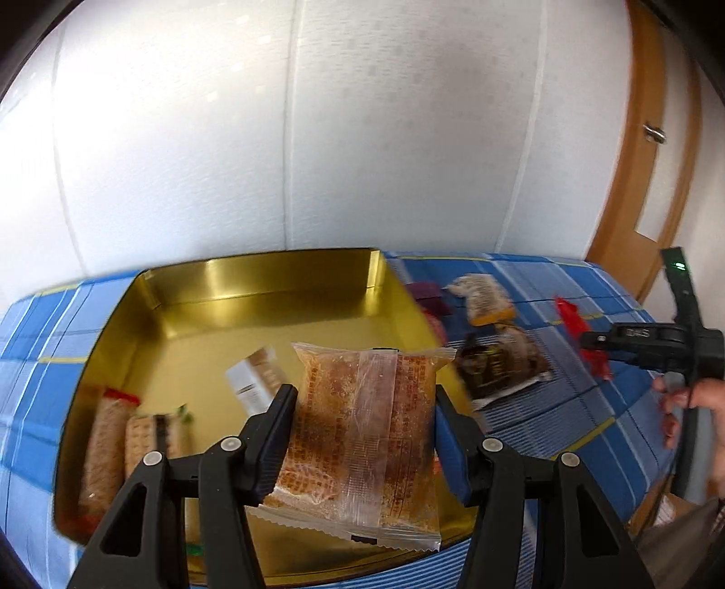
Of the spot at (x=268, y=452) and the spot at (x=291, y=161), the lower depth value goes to the spot at (x=268, y=452).
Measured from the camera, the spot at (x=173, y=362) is 8 inches away.
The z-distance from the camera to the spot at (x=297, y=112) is 11 inches.
